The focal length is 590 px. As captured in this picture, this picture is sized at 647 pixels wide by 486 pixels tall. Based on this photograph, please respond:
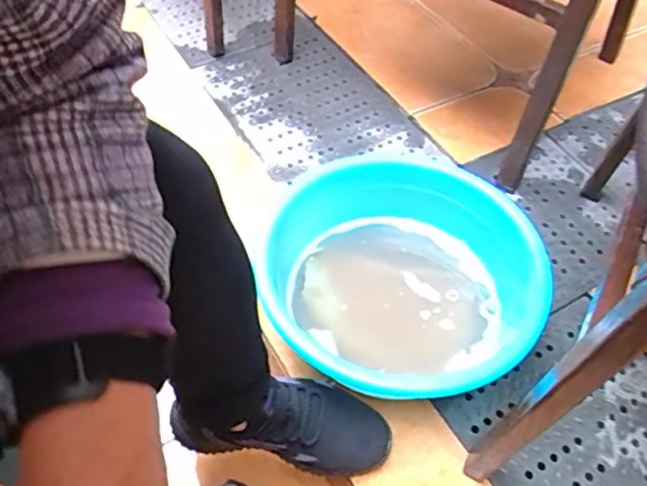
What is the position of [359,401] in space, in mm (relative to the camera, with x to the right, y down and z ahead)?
(44, 193, 718)

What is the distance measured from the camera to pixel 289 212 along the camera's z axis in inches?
36.99

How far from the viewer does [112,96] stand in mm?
262

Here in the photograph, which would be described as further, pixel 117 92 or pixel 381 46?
pixel 381 46

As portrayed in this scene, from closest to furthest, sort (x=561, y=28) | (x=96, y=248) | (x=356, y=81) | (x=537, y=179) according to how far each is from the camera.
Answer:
(x=96, y=248) < (x=561, y=28) < (x=537, y=179) < (x=356, y=81)

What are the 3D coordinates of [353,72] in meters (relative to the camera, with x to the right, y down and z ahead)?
(0.065, -0.366, 1.261)

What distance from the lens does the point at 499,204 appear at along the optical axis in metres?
0.82

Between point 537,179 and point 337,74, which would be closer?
point 537,179

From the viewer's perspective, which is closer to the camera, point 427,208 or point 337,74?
point 427,208

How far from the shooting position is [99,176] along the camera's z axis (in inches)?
10.19

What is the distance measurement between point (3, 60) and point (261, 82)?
1.02 meters

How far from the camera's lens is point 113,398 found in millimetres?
239

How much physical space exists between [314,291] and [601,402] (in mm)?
404

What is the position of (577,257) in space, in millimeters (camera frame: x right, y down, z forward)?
(405, 24, 939)

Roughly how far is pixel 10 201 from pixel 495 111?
110.5 centimetres

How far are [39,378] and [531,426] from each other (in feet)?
1.48

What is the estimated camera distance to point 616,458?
0.72 m

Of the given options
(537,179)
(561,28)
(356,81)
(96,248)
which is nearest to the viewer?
(96,248)

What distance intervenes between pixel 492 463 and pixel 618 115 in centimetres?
85.6

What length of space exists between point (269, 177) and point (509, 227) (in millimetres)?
419

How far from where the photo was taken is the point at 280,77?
122.5 cm

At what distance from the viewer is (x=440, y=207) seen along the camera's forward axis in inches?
34.32

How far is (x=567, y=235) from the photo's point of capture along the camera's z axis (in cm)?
97.0
